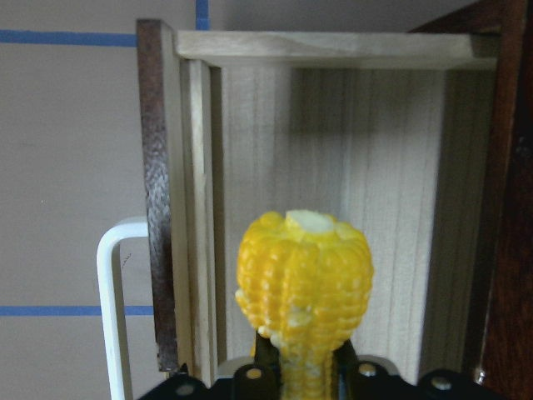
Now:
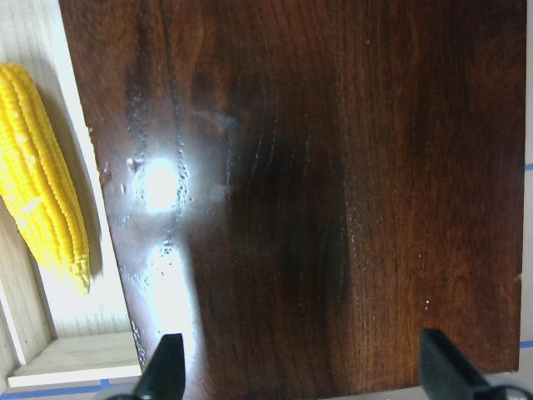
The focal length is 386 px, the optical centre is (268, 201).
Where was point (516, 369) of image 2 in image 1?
out of view
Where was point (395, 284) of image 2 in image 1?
out of view
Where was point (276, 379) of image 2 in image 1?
out of view
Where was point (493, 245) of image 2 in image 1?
out of view
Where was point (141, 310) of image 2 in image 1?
out of view
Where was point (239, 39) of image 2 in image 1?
out of view
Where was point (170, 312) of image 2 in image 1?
out of view
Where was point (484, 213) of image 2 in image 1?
out of view
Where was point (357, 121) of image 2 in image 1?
out of view
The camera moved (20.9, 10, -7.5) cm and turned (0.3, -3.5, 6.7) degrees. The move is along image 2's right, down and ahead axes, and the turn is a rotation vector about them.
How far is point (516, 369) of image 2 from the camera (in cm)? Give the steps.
In image 1: out of view, so can't triangulate
Estimated depth ≈ 27.3 cm
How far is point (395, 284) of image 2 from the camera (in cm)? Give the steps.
In image 1: out of view, so can't triangulate
Estimated depth ≈ 25.3 cm
